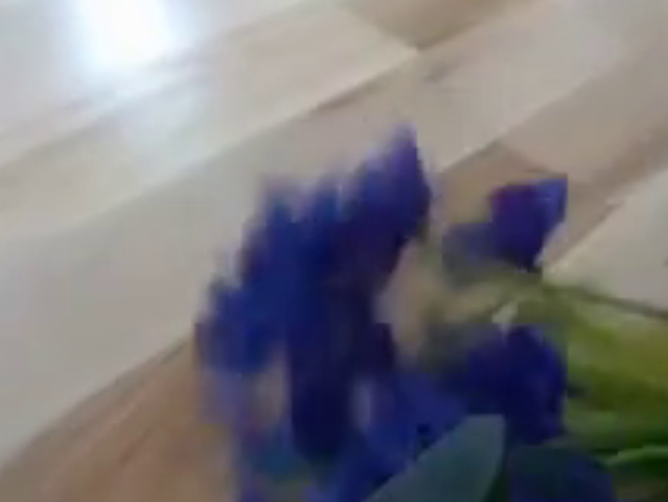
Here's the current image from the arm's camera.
### How much more distant than point 51,356 is point 657,240 (cm)? A rough figure will do. Digits only.
5

### Based on this photo, what's the distance between point 252,17 and point 258,67 (cm)? A rough figure will do. Digits only.
3

### What depth does the camera see point 349,58 at (cm)? A rough figure will do. Digits only.
33

### Compare the depth of point 252,17 and point 660,465; which is closer to the camera?
point 660,465

### What is the depth value of point 647,145 (cm)? A rough figure will do. Digits only.
31

### For this image, determine the depth of point 258,67. [cm] A rough figure will do. Digits only.
32

### Please determine how far apart point 51,356 and point 660,465 are. [cm] A rough figure will do. Digits only.
13

